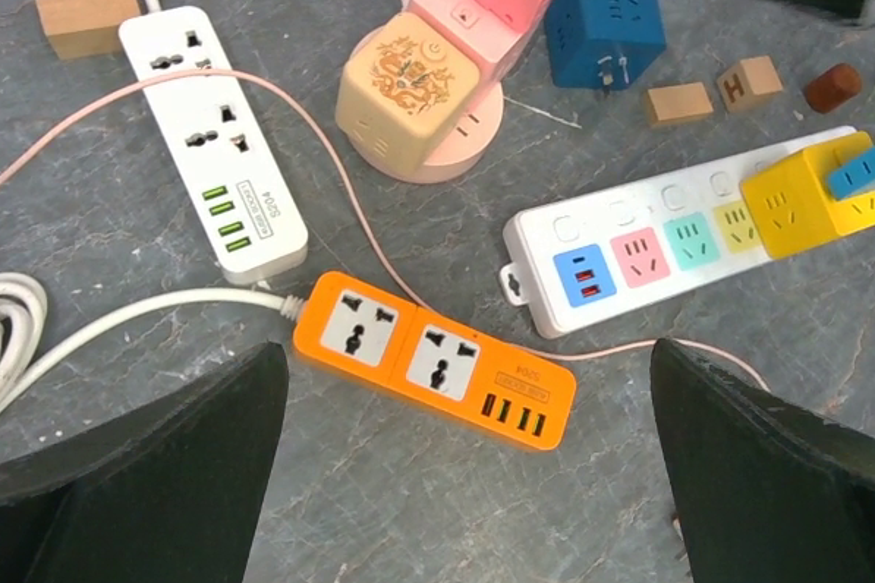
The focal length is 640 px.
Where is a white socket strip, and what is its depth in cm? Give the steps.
Pixel: (617, 248)
Edge pixels: (669, 173), (699, 287)
Size in the image = sqrt((699 - 669)**2 + (287 - 173)**2) = 118 px
Actual size ~ 7.8 cm
Distance = focal length * actual size / size in the image = 640 * 7.8 / 118 = 42.3 cm
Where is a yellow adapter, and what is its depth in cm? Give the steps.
Pixel: (803, 218)
Edge pixels: (803, 151), (836, 238)
Size in the image = sqrt((836 - 803)**2 + (238 - 151)**2) = 93 px
Actual size ~ 5.7 cm
Distance = focal length * actual size / size in the image = 640 * 5.7 / 93 = 39.2 cm
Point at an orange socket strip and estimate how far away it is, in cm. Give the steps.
Pixel: (375, 339)
Edge pixels: (303, 308), (566, 420)
Size in the image = sqrt((566 - 303)**2 + (420 - 308)**2) = 286 px
Actual size ~ 15.8 cm
Distance = focal length * actual size / size in the image = 640 * 15.8 / 286 = 35.4 cm
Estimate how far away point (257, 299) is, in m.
0.349
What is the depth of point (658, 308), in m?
0.431
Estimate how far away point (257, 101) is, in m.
0.389
